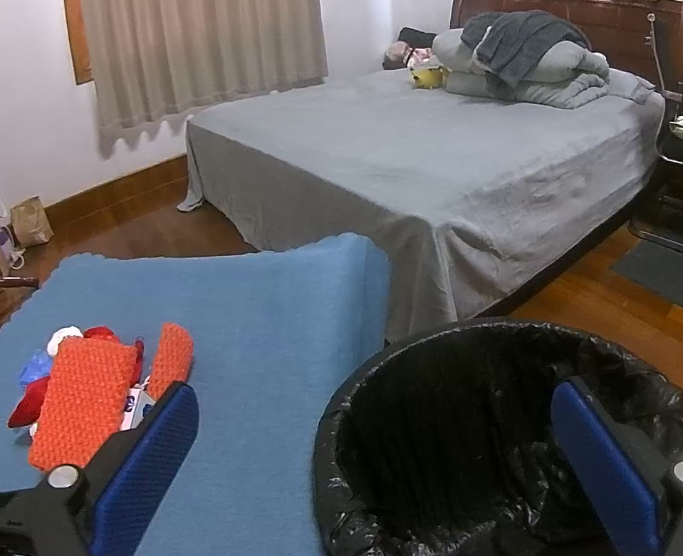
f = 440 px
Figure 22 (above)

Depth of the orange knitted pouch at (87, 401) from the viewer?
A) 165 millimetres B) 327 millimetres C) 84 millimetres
B
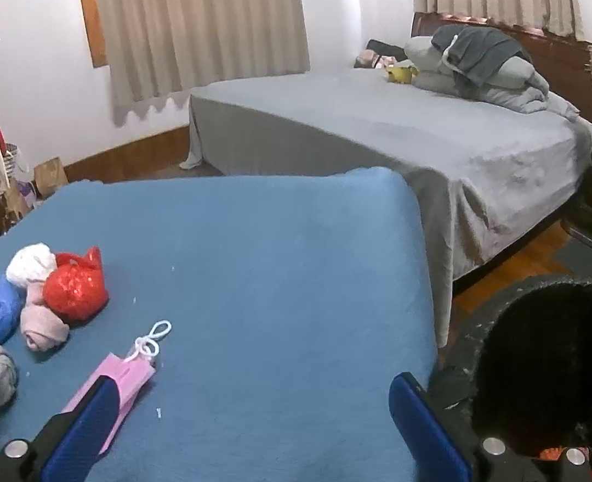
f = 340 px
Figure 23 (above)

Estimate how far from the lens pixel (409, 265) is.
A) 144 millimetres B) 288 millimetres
B
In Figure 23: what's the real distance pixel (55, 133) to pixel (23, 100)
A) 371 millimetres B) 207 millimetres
A
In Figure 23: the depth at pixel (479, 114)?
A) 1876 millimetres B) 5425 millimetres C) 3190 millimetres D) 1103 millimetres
D
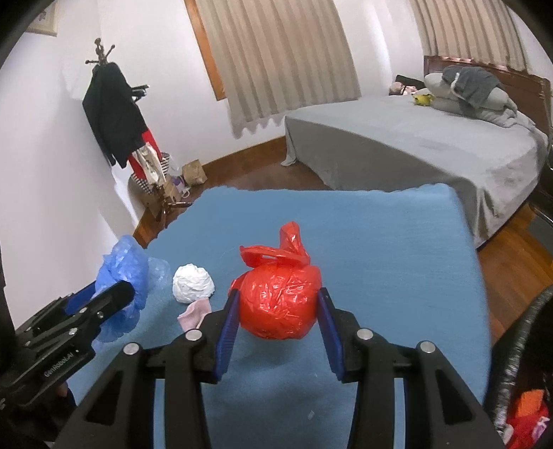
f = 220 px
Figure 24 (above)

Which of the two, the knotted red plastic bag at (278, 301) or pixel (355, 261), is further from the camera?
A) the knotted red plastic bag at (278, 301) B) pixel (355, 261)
B
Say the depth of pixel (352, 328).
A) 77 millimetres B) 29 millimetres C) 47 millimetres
A
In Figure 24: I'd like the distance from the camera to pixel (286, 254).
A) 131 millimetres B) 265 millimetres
A
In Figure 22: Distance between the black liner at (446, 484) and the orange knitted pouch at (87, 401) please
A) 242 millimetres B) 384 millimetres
B
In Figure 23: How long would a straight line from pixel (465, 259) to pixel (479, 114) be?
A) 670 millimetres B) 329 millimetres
A
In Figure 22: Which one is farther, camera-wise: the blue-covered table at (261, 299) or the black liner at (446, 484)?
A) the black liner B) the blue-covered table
B
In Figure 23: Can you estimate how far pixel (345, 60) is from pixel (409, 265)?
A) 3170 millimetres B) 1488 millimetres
A
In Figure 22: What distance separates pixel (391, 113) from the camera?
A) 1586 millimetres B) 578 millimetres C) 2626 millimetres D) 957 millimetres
A
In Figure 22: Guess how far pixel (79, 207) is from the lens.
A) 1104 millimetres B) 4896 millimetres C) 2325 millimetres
C
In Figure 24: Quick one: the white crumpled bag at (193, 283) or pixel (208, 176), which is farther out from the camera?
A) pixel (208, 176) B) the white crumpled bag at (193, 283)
A
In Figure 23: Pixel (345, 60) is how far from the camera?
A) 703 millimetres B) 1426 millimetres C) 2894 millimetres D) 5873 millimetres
C
